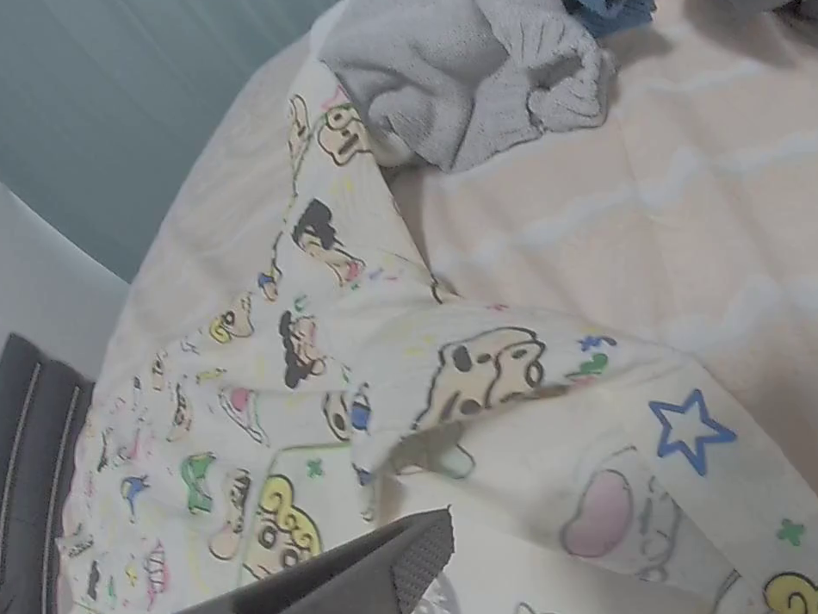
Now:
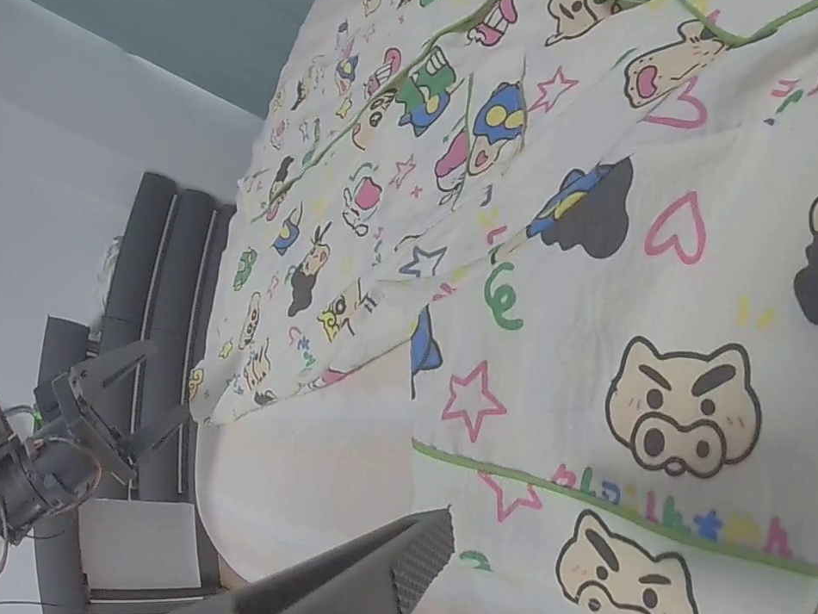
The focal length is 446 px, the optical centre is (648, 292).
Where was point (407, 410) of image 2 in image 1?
out of view
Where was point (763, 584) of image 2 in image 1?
out of view
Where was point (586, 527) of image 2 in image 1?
out of view
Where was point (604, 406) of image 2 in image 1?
out of view
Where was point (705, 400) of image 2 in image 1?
out of view
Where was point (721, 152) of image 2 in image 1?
out of view
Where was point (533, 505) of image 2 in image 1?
out of view
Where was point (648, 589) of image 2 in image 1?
out of view
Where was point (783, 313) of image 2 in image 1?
out of view
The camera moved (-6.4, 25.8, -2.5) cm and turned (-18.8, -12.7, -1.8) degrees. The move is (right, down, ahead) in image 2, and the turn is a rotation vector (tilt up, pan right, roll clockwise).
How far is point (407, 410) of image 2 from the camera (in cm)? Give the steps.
In image 1: out of view, so can't triangulate
Estimated depth ≈ 17.8 cm
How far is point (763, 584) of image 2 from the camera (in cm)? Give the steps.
In image 1: out of view, so can't triangulate
Estimated depth ≈ 11.2 cm
